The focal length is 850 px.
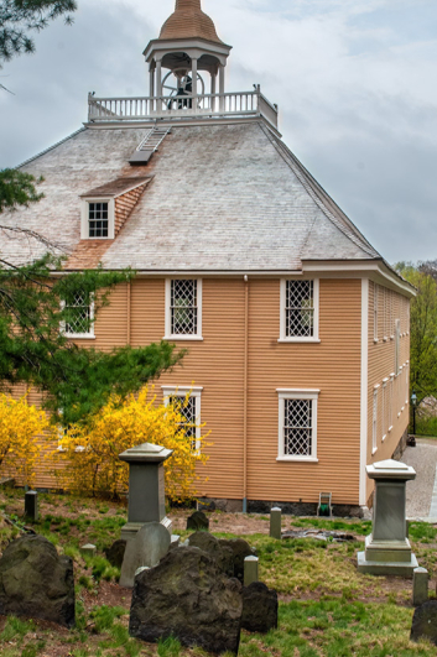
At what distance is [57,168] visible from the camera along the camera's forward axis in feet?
88.7

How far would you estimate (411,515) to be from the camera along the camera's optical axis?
842 inches

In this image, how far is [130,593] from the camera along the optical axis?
11.3 metres

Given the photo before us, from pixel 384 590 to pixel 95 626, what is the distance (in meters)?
5.55

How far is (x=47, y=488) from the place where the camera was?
2335 cm

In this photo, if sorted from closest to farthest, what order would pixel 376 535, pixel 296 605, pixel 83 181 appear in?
pixel 296 605
pixel 376 535
pixel 83 181

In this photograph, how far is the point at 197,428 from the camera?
22.4 m

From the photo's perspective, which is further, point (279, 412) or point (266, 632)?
point (279, 412)

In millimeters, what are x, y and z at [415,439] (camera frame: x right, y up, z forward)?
(9406, -5330, 40025)

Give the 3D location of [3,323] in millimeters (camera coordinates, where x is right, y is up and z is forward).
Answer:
(-2690, 56, 10762)

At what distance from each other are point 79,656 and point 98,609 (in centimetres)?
196

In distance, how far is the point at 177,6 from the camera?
29.1m

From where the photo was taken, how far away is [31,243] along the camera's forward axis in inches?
954

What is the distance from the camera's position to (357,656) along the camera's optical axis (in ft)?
28.2

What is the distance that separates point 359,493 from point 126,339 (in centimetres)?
742

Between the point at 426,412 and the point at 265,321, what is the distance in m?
32.5

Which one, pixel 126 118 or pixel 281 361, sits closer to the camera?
pixel 281 361

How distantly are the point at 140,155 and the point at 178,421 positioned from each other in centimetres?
947

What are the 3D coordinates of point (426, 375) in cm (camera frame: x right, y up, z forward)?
(1141, -259, 4601)

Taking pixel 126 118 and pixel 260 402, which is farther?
pixel 126 118

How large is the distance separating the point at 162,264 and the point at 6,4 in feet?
35.2

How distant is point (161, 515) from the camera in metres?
13.7

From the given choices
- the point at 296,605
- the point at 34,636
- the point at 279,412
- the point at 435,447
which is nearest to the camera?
the point at 34,636
